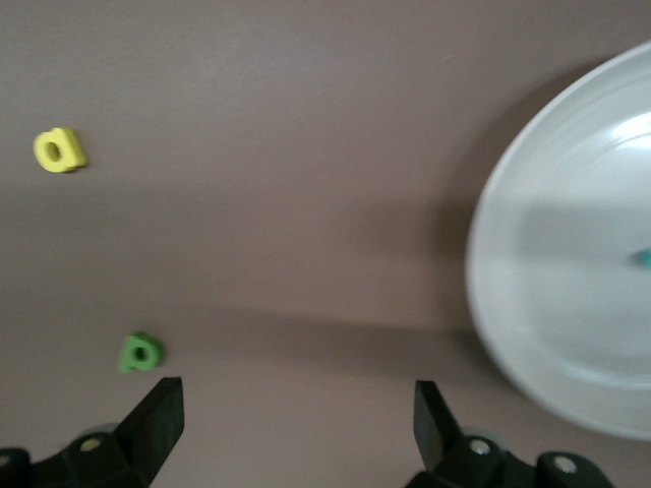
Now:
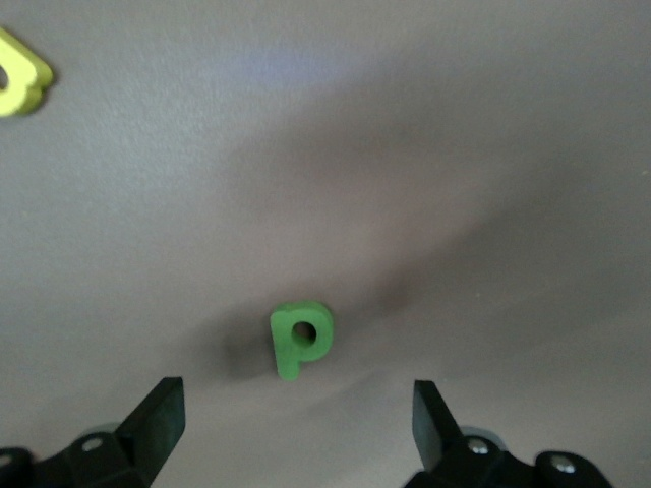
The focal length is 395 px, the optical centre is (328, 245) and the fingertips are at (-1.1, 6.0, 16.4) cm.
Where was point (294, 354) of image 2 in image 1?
[129, 363]
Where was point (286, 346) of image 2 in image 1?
[126, 357]
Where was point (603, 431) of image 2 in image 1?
out of view
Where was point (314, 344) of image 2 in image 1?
[143, 361]
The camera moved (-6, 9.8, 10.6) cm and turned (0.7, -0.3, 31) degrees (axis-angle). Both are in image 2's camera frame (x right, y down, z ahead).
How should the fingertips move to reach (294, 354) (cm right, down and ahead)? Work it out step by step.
Match in image 1: (129, 363)
Lens distortion: small
With the camera's turn undone = (129, 363) rotated by (-0.7, 0.3, -31) degrees = (221, 453)
Shift in y = 453 - 354 = 99 px
Pixels from centre = 453 - 245 = 208 px
Depth = (focal length * move down - pixels from centre * move ahead) / shift = (395 * 9.8 - 208 * 10.6) / 99 = (3871 - 2204.8) / 99 = 1666.2 / 99 = 16.8 cm
Right of the camera = (x - centre x) * depth / focal length = (294 - 328) * 16.8 / 395 = -1.4 cm
Down from the camera = (y - centre y) * depth / focal length = (354 - 245) * 16.8 / 395 = 4.6 cm
From the fingertips = (right, down, depth) - fingertips = (-1.4, 4.6, 16.8) - (-1.1, 6.0, 16.4) = (-0.3, -1.4, 0.4) cm
Is that point where the fingertips would close? maybe
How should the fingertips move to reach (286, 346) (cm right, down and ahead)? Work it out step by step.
Match in image 1: (126, 357)
Lens distortion: small
With the camera's turn undone = (126, 357) rotated by (-0.7, 0.3, -31) degrees = (215, 450)
Shift in y = 450 - 346 = 104 px
Pixels from centre = 450 - 245 = 205 px
Depth = (focal length * move down - pixels from centre * move ahead) / shift = (395 * 9.8 - 205 * 10.6) / 104 = (3871 - 2173) / 104 = 1698 / 104 = 16.3 cm
Right of the camera = (x - centre x) * depth / focal length = (286 - 328) * 16.3 / 395 = -1.7 cm
Down from the camera = (y - centre y) * depth / focal length = (346 - 245) * 16.3 / 395 = 4.2 cm
From the fingertips = (right, down, depth) - fingertips = (-1.7, 4.2, 16.3) - (-1.1, 6.0, 16.4) = (-0.6, -1.8, -0.1) cm
Is that point where the fingertips would close? no
